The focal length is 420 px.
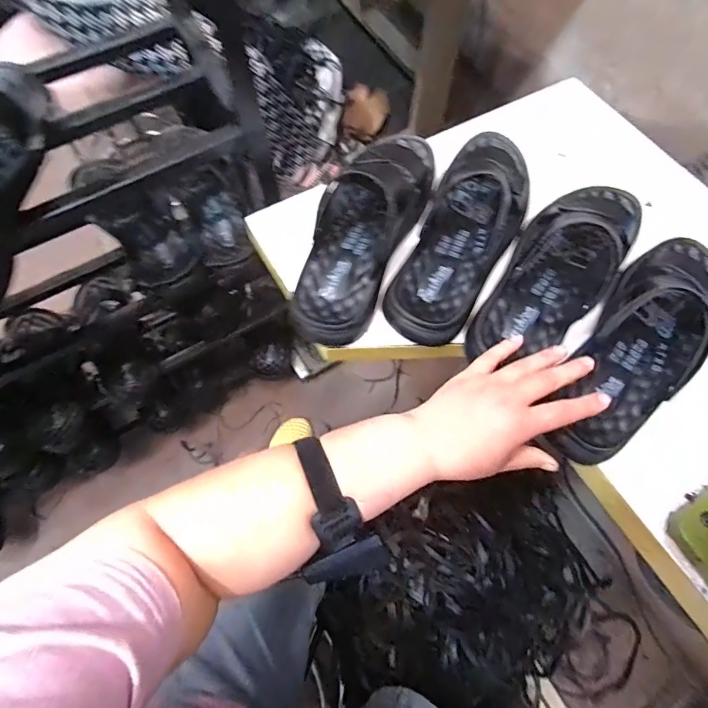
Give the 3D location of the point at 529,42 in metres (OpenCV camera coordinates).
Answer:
(0.535, -0.957, 1.244)

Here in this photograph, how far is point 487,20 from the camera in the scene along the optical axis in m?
1.25

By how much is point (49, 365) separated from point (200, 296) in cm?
30.2

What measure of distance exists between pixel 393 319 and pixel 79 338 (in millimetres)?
669

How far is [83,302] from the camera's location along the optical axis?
83.5 cm

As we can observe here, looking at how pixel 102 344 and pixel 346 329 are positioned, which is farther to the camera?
pixel 102 344

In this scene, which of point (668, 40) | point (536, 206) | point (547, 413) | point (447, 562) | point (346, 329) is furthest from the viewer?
point (668, 40)

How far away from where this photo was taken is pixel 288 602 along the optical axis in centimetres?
60.8

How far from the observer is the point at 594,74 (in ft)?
3.53

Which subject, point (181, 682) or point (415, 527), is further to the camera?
point (415, 527)

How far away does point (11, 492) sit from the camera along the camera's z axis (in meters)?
0.94

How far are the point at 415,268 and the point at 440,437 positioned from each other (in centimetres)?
18.7

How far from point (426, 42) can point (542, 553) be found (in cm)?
131.8

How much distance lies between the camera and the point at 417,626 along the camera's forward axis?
0.72 metres

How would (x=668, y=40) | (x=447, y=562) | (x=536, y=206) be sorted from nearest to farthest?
(x=536, y=206) < (x=447, y=562) < (x=668, y=40)

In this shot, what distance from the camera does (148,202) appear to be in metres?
0.64

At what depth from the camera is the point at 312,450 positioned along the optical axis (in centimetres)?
33.8

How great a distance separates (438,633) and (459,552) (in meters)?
0.13

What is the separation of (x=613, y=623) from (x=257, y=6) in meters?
2.33

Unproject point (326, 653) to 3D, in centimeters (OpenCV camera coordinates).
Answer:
(-5.9, 63.7, 95.6)

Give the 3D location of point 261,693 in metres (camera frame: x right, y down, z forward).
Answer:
(-0.104, 0.378, 0.502)

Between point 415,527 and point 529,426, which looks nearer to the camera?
point 529,426

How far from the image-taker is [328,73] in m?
1.30
